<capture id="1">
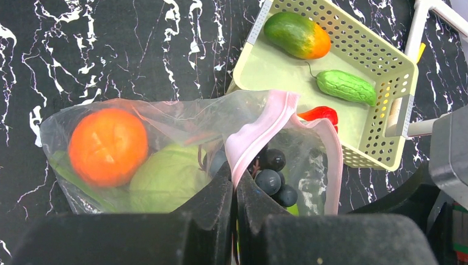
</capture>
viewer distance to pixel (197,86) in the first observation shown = 0.408 metres.
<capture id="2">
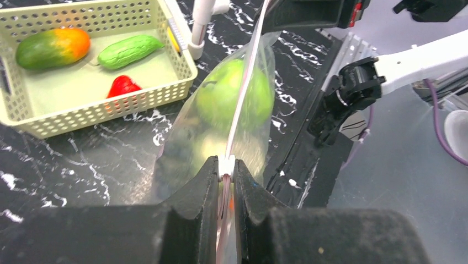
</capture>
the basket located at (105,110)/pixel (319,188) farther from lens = Pixel (319,188).
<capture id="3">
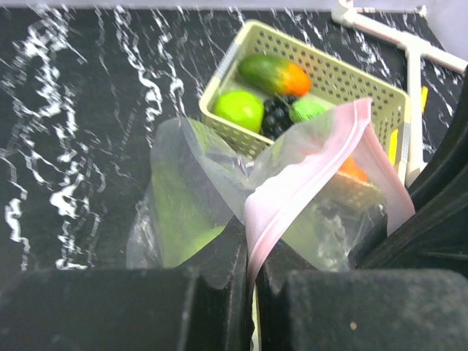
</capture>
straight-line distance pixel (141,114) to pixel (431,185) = 0.417 metres.
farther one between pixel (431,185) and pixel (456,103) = Pixel (456,103).
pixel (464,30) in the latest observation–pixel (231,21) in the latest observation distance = 0.579 metres.
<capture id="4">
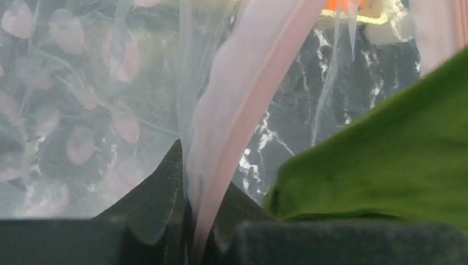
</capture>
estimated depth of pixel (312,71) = 0.446 metres.
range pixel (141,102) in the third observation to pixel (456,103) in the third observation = 0.650 metres.
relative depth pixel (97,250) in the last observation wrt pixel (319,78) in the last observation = -0.416 metres.
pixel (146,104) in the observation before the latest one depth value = 0.488 metres.
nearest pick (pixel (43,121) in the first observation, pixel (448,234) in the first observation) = Pixel (448,234) in the first observation.
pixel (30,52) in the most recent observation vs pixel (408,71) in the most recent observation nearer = Pixel (30,52) in the most recent observation.
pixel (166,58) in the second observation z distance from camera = 0.518 metres.
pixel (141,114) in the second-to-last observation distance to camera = 0.478 metres.
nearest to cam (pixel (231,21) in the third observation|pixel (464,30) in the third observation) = Pixel (231,21) in the third observation.
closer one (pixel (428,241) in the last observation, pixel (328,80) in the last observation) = Pixel (428,241) in the last observation.
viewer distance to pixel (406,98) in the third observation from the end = 0.680 metres.
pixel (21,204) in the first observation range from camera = 0.312 metres.
